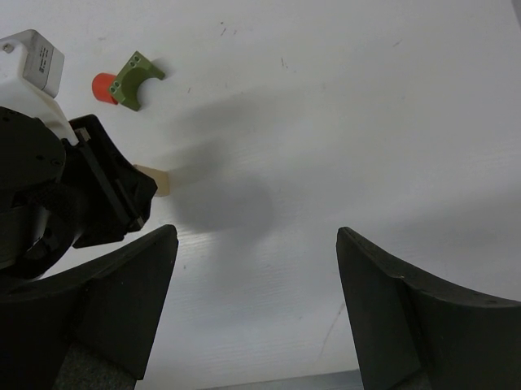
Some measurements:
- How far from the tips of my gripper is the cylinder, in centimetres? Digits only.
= 34.6
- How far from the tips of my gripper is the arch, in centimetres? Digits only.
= 32.4
